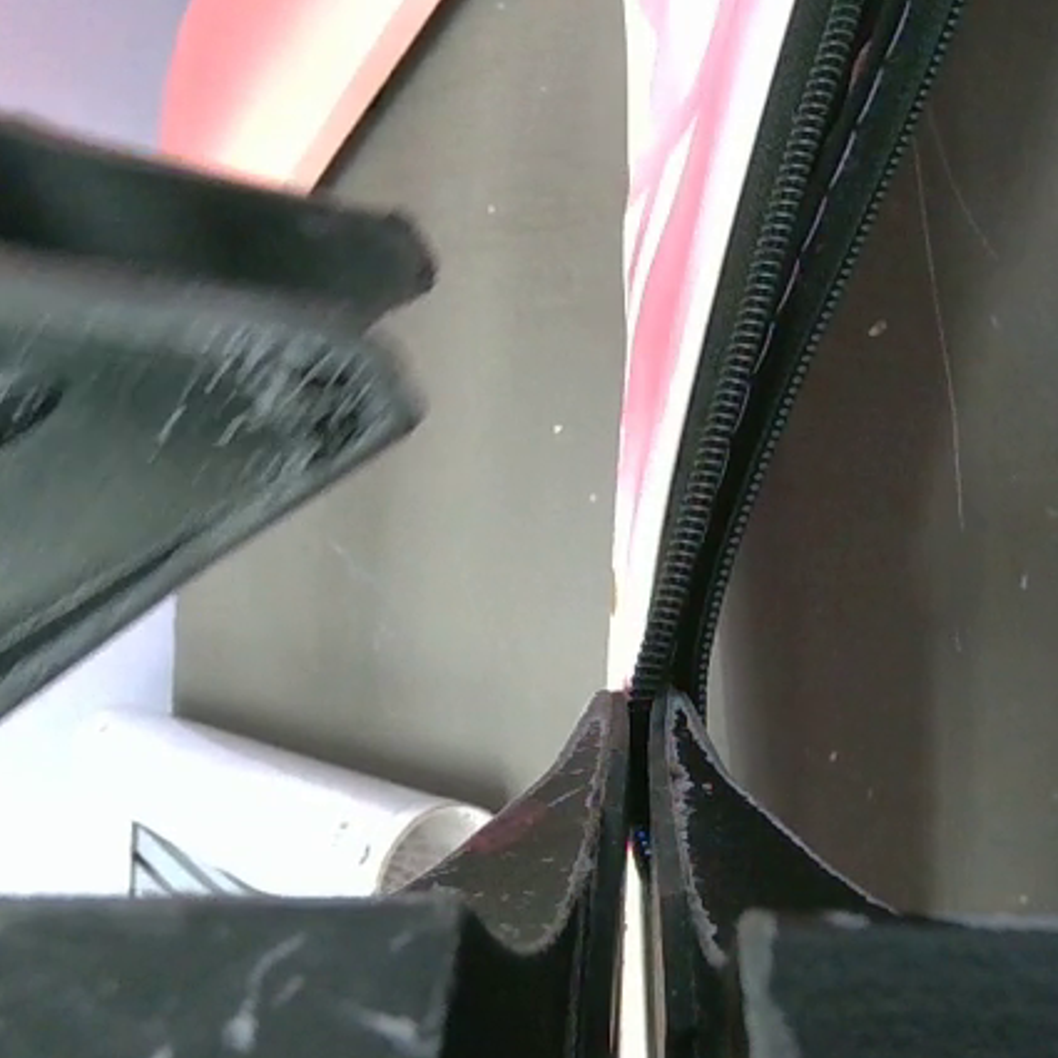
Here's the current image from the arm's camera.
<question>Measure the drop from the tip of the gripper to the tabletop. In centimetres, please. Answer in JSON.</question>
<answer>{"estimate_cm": 13.8}</answer>
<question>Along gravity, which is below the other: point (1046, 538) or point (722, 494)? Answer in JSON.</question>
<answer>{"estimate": "point (1046, 538)"}</answer>
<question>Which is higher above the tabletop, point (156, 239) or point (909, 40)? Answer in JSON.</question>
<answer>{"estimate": "point (156, 239)"}</answer>
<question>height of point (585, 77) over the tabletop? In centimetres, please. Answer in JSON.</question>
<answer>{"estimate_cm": 0.0}</answer>
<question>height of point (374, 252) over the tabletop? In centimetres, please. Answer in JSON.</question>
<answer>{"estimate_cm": 15.0}</answer>
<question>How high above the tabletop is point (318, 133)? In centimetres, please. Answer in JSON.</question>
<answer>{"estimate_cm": 2.5}</answer>
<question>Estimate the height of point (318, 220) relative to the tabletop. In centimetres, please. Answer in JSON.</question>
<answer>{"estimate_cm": 15.9}</answer>
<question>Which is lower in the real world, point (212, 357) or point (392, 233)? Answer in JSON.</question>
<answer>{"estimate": "point (392, 233)"}</answer>
